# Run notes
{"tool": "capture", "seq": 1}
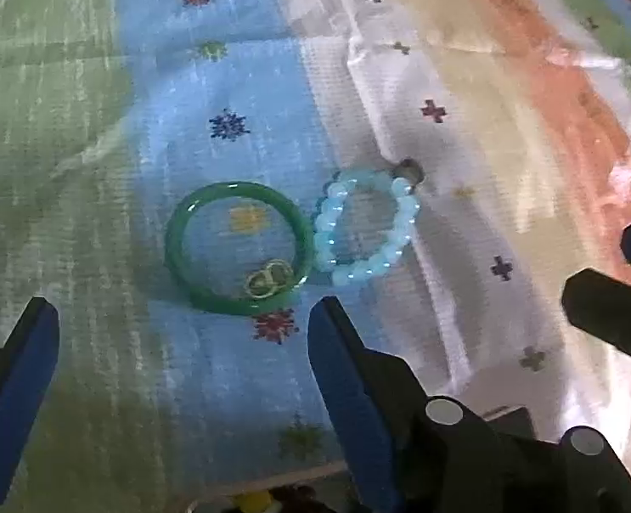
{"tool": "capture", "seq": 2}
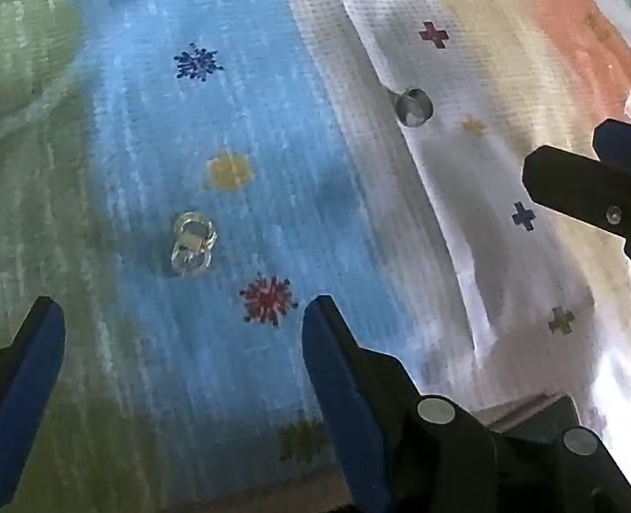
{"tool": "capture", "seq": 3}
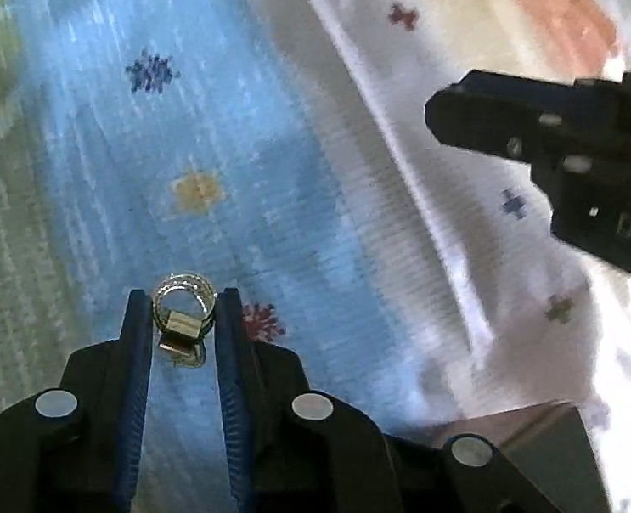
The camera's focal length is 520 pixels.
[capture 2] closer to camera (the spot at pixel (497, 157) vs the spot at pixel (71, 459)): The spot at pixel (71, 459)
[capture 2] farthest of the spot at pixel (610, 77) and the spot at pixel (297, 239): The spot at pixel (610, 77)
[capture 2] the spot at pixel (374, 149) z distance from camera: 9.8 inches
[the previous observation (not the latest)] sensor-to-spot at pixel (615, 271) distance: 10.9 inches
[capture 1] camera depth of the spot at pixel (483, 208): 12.7 inches
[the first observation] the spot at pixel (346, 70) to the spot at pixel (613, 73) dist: 13.4 inches
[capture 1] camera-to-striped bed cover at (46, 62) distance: 10.7 inches
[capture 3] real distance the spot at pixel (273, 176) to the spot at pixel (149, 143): 2.1 inches
